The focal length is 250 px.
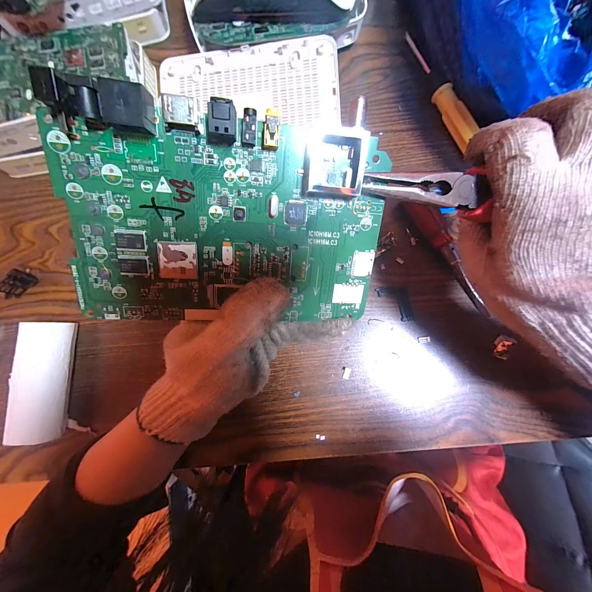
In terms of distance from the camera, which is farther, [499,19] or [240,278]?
[499,19]

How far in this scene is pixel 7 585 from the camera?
0.17 m

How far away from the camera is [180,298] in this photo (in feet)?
0.47

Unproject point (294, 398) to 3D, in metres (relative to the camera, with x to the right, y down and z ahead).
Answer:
(-0.001, 0.099, 0.243)

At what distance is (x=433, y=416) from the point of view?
235 millimetres

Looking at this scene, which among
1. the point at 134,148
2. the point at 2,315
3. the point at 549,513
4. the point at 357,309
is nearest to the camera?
the point at 134,148

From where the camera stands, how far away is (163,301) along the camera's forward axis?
143 millimetres

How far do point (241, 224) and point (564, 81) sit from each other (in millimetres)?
264

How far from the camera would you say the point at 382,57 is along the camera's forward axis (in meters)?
0.28

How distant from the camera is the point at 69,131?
0.11 meters

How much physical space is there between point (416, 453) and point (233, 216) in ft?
1.28

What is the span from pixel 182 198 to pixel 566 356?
0.22 meters

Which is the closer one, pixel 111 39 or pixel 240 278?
pixel 240 278

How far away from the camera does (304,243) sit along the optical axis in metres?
0.14

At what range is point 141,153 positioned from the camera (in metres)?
0.12

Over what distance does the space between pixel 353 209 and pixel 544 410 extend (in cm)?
26.2

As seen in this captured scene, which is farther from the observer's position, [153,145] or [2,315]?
[2,315]

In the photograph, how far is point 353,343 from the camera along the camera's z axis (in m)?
0.25

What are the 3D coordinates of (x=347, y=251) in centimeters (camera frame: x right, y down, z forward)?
(3.0, -2.7, 15.0)

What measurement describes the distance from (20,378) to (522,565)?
595 millimetres

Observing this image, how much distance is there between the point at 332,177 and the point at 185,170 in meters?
0.07

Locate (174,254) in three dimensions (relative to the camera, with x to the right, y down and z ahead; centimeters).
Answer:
(-6.4, -2.2, 13.3)

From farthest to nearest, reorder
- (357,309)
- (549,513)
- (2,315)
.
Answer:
(549,513), (2,315), (357,309)
